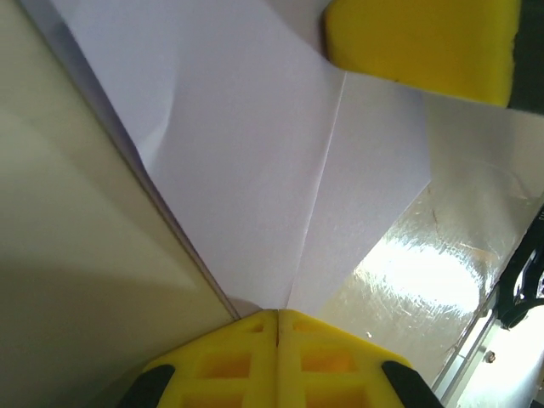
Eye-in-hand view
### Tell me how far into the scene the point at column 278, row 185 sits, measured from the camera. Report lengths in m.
0.084 m

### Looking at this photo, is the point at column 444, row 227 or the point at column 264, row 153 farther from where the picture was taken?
the point at column 444, row 227

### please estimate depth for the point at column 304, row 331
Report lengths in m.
0.078 m

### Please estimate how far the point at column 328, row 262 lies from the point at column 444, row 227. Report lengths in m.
0.087 m

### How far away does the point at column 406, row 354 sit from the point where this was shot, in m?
0.168 m

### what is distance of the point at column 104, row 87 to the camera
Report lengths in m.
0.054 m

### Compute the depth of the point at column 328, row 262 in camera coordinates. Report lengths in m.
0.105 m

